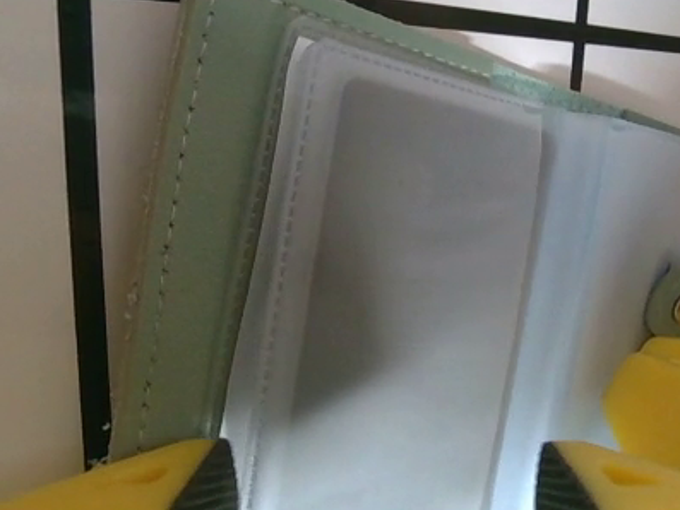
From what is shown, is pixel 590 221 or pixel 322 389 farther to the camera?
pixel 590 221

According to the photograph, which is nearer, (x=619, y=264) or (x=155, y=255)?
(x=155, y=255)

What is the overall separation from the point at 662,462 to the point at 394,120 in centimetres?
8.3

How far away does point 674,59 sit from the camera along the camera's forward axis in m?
0.16

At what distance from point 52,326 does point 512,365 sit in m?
0.08

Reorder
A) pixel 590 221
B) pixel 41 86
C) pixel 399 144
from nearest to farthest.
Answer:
pixel 41 86 < pixel 399 144 < pixel 590 221

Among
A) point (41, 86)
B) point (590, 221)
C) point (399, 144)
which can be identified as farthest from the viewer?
point (590, 221)

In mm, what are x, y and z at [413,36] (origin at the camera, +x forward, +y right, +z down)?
(107, 12, -35)

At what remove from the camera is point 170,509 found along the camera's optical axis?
2.83 inches

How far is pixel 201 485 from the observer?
8.1cm

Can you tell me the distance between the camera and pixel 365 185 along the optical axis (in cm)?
10.1

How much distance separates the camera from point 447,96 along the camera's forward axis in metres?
0.11

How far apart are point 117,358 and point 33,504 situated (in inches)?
0.95

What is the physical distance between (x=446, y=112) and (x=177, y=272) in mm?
49

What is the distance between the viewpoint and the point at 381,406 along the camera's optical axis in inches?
4.42

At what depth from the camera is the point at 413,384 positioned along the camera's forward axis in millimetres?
116

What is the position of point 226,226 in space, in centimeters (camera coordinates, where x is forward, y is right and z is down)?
(9.2, -1.5, -0.4)

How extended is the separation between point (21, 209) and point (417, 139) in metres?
0.06

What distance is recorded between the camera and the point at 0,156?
0.267 feet

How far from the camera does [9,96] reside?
80 millimetres

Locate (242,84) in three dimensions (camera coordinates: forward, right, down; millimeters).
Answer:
(89, -13, -23)

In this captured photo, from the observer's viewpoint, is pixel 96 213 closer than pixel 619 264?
Yes

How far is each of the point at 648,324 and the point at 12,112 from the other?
14.2cm
